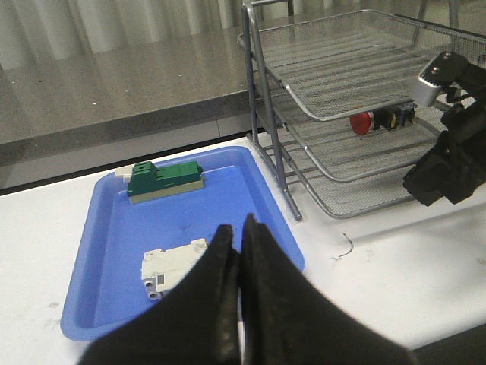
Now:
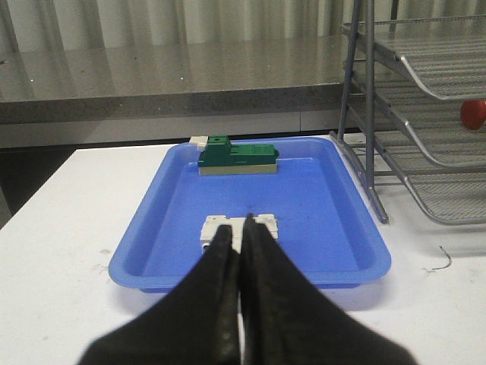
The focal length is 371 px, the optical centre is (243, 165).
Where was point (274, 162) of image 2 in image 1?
[199, 178]
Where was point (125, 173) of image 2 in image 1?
[56, 215]
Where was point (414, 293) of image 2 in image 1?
[326, 282]
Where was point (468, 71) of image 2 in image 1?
[345, 81]
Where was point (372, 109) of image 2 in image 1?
[274, 124]
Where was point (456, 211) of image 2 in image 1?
[354, 198]
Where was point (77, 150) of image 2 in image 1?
out of view
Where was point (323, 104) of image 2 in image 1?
[235, 110]
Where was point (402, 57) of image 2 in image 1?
[287, 86]
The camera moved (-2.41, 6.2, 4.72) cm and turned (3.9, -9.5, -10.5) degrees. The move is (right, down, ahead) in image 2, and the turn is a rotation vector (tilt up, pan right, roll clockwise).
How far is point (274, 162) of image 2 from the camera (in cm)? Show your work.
Same point in image 1: (199, 178)
Lens distortion: small
With the camera's turn undone = (199, 178) rotated by (-3.9, 9.5, 10.5) degrees = (256, 201)
Disparity in y = 201 - 162 = 39 px
Pixels from centre = 201 - 165 = 36 px
Depth = (focal length * move down - pixels from centre * move ahead) / disparity = (371 * 6.2 - 36 * 4.72) / 39 = (2300.2 - 169.92) / 39 = 2130.28 / 39 = 54.6 cm
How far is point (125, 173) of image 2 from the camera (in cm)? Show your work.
Same point in image 1: (56, 215)
Lens distortion: small
With the camera's turn undone = (56, 215) rotated by (-3.9, 9.5, 10.5) degrees = (119, 209)
Disparity in y = 209 - 173 = 36 px
Pixels from centre = 209 - 165 = 44 px
Depth = (focal length * move down - pixels from centre * move ahead) / disparity = (371 * 6.2 - 44 * 4.72) / 36 = (2300.2 - 207.68) / 36 = 2092.52 / 36 = 58.1 cm
